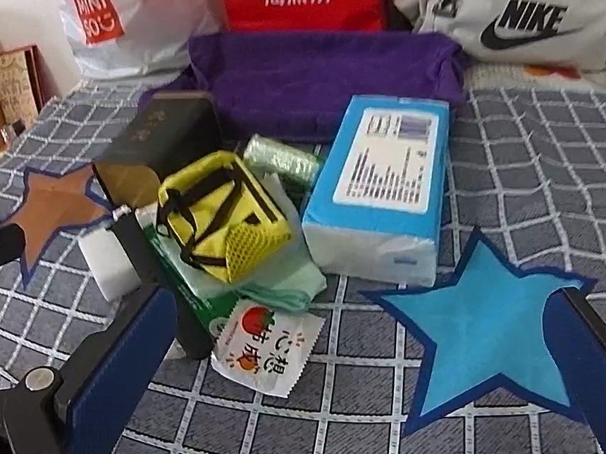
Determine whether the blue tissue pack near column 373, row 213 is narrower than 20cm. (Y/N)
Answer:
Y
